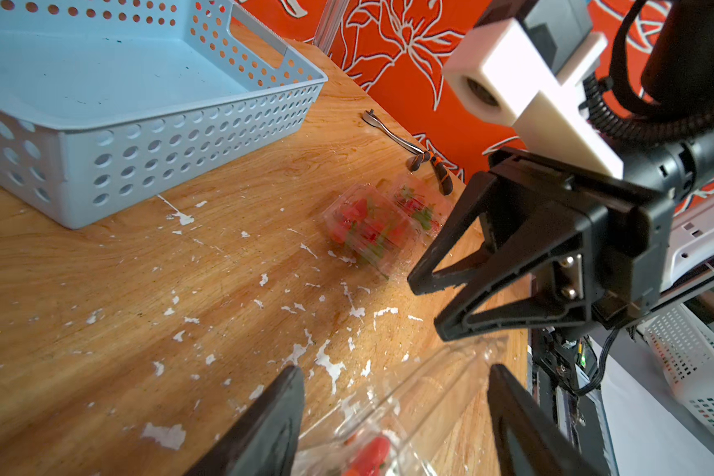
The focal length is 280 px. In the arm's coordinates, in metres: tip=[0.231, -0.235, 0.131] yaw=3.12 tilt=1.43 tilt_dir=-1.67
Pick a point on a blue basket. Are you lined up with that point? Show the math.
Blue basket: at (137, 97)
Going straight down, the gripper lands at: (286, 472)
Error right in the image ≈ -0.227 m
Error up in the image ≈ 0.230 m
Image right, in the arm's axes = (cos(yaw), sin(yaw)) = (cos(3.12), sin(3.12)) = (-1.000, 0.022)
Image up, in the arm's axes = (-sin(yaw), cos(yaw)) = (-0.022, -1.000)
Move = error right · image right + error up · image up = -0.227 · (-1.000, 0.022) + 0.230 · (-0.022, -1.000) = (0.222, -0.235) m
New position = tip + move = (0.231, -0.235) + (0.222, -0.235) = (0.453, -0.470) m
Length of the move = √(0.222² + (-0.235)²) = 0.323 m
Lined up (within 0.02 m)? 0.323 ≥ 0.02, so no
